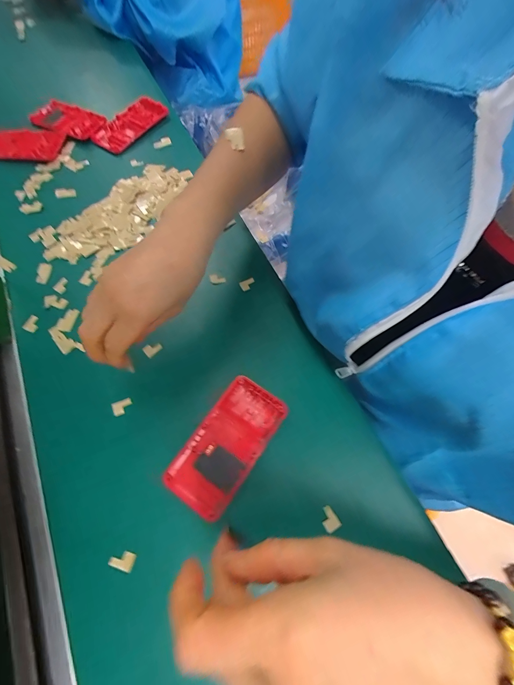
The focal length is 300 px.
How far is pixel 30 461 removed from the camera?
29.7 centimetres

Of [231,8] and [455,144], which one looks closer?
[455,144]

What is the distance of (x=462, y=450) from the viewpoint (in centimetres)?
21.0

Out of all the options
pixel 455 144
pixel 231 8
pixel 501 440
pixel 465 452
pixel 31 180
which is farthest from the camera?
pixel 231 8

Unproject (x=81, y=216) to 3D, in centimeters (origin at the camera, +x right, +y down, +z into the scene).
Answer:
(-23.7, -17.1, 41.0)

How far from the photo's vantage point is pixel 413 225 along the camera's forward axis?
0.187 meters

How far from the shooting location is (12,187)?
44.6 centimetres

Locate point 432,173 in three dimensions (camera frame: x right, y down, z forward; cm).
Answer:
(10.1, -9.7, 17.4)

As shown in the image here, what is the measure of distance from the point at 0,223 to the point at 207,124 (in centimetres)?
54.8

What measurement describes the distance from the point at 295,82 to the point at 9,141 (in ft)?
1.581

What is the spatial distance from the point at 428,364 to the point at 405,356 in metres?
0.015

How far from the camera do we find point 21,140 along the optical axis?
18.70 inches

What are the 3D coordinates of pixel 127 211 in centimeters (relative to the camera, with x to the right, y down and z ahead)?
(-17.6, -17.9, 41.2)

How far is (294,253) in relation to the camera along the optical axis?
283 mm

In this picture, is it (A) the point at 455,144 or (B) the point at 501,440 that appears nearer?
(A) the point at 455,144

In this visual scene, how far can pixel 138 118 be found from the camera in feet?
1.602

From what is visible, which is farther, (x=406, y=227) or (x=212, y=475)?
(x=212, y=475)

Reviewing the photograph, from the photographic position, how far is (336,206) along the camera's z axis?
23.1 cm

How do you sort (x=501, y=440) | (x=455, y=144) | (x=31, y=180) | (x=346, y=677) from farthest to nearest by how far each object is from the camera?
(x=31, y=180) → (x=501, y=440) → (x=455, y=144) → (x=346, y=677)

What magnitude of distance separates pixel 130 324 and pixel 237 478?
16.4cm

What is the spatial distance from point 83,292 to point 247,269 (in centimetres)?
20.4

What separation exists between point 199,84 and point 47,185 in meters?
0.537

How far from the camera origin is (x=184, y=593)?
132 millimetres
